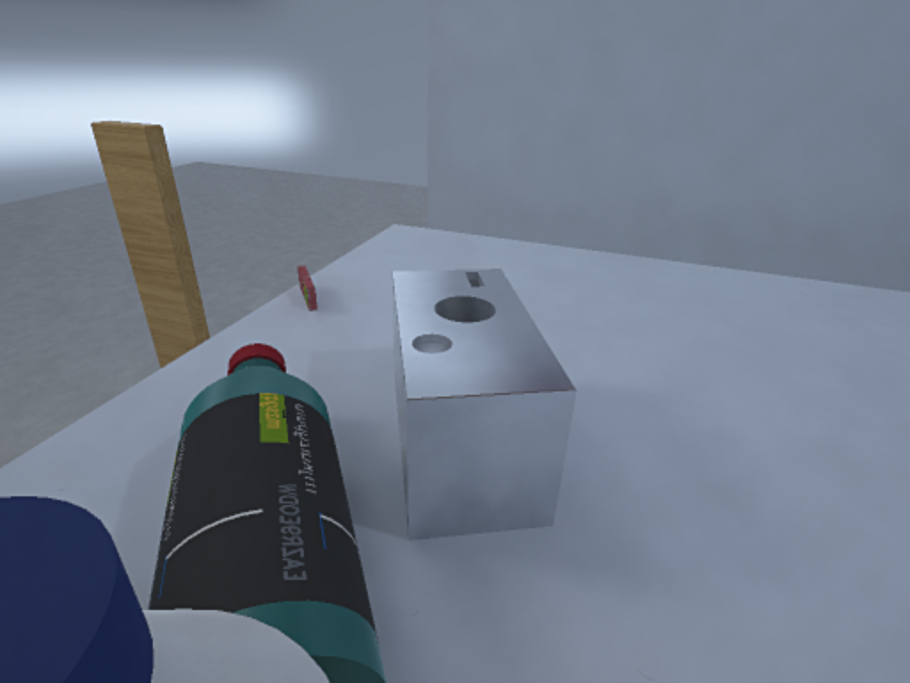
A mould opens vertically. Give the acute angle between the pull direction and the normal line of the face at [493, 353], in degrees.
0
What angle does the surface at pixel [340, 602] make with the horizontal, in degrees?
46
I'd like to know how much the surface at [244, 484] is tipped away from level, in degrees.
1
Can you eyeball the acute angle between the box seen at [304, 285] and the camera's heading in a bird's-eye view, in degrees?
24
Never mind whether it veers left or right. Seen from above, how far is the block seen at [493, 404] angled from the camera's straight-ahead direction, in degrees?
10
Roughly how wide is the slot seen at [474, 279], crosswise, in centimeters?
0.8
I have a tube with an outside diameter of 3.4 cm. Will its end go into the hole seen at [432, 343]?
no
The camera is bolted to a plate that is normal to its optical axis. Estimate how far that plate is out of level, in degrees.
61
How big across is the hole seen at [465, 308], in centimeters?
3.1
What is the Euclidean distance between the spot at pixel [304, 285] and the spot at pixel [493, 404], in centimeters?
27.3
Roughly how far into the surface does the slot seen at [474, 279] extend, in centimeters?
0.5
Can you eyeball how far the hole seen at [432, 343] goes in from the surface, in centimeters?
0.4
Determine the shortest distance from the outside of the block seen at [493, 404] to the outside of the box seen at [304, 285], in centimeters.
12.5
